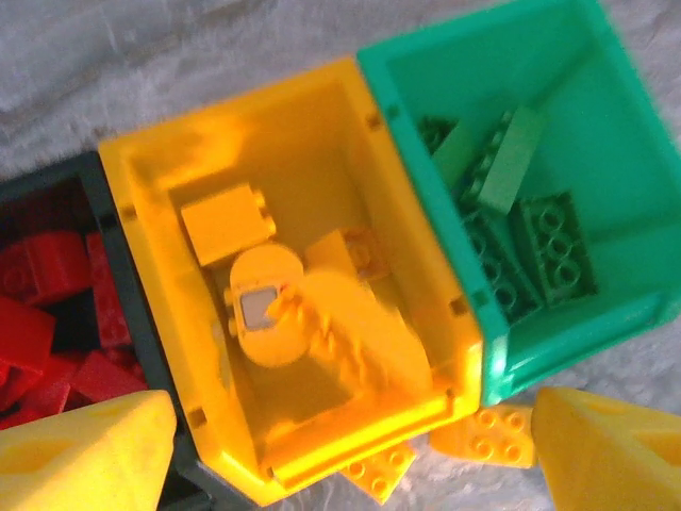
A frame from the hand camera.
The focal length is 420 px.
Quick check: fingertips to the yellow bin seen at (319, 106), along the approach axis, how far? A rough figure will do. Write numbers in words. Answer: Fourteen centimetres.
How far ahead, along the approach direction, is the green bin seen at (628, 128) from the gripper fingers? A rough figure will do. Write numbers in words. Answer: Fourteen centimetres.
Would you need to slide right to line up with the yellow bin seen at (319, 106)? Answer: No.
How far is the green bin seen at (628, 128) laterally from where the fingertips are? A rough figure will do. Write numbers in words. Answer: Right: thirteen centimetres.
wrist view, how much up or down to line the jaws with the yellow bin seen at (319, 106)? A rough figure will do. Write numbers in words. Answer: Up: five centimetres.
Which direction along the image's vertical axis must the gripper shift to point at the green bin seen at (628, 128)? Answer: Up.
